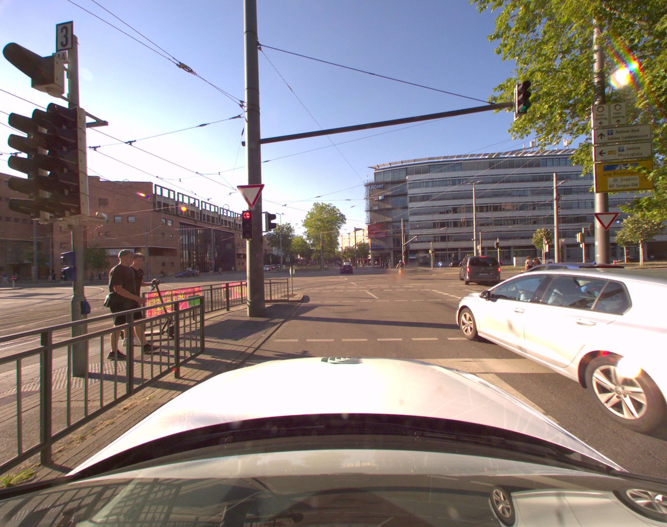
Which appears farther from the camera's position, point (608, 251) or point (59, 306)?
point (608, 251)

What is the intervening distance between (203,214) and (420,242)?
194ft

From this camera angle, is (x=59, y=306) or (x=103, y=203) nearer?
(x=59, y=306)

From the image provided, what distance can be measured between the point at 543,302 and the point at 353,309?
5.61 m

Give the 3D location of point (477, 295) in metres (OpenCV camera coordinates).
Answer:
(2.72, 0.64, 4.87)

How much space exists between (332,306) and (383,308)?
1.84m

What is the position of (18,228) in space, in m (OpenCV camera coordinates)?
(-65.44, -6.82, 51.15)

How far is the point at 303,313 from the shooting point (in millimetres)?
7811

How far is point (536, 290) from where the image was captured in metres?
3.74

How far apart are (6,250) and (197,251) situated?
34.8 m

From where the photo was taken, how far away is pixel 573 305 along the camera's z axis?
2.99 meters

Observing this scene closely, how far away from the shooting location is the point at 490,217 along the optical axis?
57.7 m

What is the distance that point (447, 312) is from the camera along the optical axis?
7484 mm

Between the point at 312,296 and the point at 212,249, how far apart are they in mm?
57709

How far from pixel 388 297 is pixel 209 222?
74.2m

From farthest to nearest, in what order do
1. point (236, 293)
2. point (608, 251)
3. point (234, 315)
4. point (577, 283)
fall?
point (608, 251), point (236, 293), point (234, 315), point (577, 283)

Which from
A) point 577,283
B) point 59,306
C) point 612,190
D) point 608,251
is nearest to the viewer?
point 577,283

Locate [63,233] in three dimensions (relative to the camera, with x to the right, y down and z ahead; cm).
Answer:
(-5600, -573, 5082)

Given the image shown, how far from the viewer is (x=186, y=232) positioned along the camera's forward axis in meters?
62.6

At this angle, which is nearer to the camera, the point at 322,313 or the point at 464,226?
the point at 322,313

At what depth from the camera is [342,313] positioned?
768 cm

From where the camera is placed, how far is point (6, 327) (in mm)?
7410

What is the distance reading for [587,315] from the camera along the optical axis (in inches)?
104
